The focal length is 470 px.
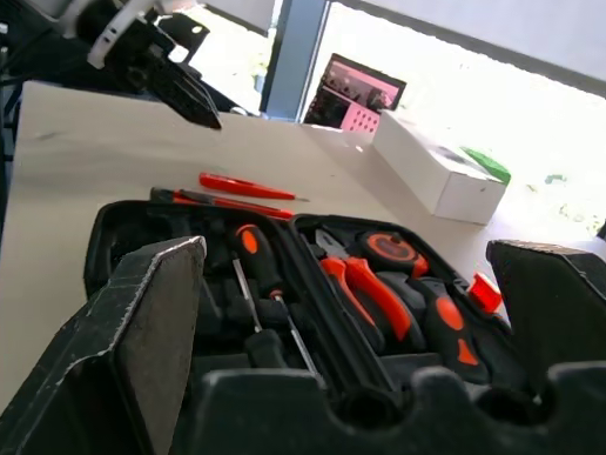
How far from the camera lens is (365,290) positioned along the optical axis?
13.48 inches

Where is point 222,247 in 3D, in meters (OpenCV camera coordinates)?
(-0.060, 0.015, 0.350)

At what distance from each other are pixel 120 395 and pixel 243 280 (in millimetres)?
259

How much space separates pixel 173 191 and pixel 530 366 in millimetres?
361

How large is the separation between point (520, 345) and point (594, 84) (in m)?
0.79

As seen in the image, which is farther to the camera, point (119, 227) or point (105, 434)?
point (119, 227)

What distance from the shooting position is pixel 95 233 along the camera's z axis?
30.6 cm

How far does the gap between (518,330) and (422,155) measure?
55.3 centimetres

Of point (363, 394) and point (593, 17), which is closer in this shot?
point (363, 394)

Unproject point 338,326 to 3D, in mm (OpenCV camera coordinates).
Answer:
(23, 61, 288)

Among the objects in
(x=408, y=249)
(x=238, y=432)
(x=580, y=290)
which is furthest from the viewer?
(x=408, y=249)

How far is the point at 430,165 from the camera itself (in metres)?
0.59

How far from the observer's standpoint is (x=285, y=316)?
291 mm

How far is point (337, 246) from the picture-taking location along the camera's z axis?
38.7 centimetres

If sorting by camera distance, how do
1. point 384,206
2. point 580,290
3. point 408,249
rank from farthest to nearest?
1. point 384,206
2. point 408,249
3. point 580,290

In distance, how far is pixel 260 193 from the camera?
0.47 metres

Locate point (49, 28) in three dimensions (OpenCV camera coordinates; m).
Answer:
(-0.217, -0.171, 0.403)

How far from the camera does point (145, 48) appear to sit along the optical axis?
0.41 metres

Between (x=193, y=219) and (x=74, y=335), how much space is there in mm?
312

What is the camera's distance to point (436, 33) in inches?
40.21

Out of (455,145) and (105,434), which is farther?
(455,145)

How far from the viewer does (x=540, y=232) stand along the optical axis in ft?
2.14
